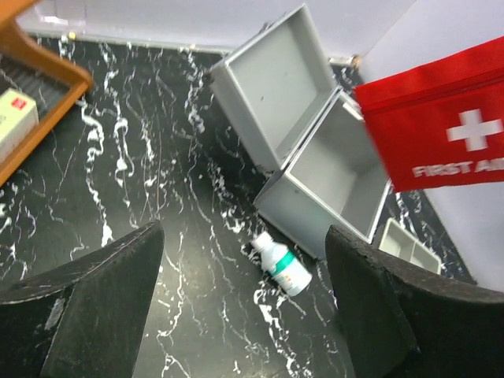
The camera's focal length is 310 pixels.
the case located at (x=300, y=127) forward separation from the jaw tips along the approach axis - 31.5 cm
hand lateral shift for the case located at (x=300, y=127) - 8.6 cm right
